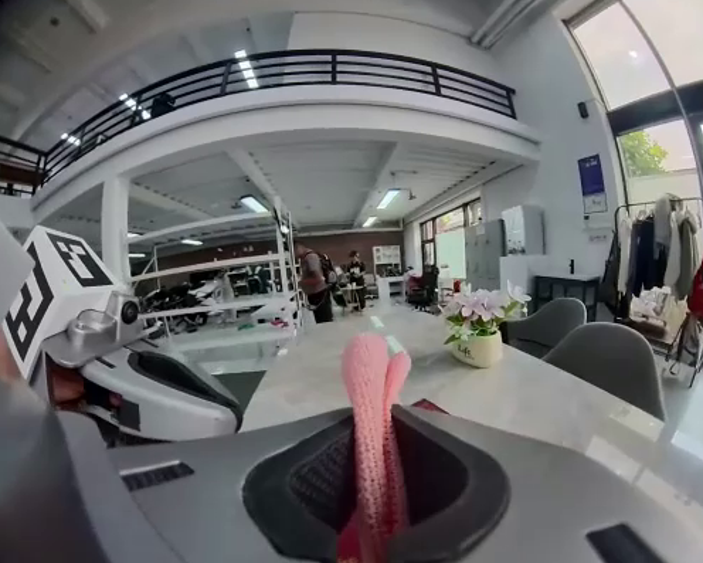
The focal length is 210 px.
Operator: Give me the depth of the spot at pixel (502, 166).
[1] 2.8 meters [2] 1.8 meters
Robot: [1] 2.8 meters
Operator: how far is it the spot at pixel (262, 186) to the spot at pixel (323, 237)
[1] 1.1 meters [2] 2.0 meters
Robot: [2] 2.0 meters
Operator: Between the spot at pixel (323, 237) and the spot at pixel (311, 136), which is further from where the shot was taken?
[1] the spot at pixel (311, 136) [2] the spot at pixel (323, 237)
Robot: [2] the spot at pixel (323, 237)
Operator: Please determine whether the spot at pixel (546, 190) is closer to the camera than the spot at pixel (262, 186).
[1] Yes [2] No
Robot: [1] Yes
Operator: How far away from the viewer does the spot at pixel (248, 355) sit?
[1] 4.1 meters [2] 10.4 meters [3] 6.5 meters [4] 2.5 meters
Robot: [4] 2.5 meters
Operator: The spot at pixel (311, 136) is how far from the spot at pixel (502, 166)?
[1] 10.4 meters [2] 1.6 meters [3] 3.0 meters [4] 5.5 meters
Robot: [3] 3.0 meters
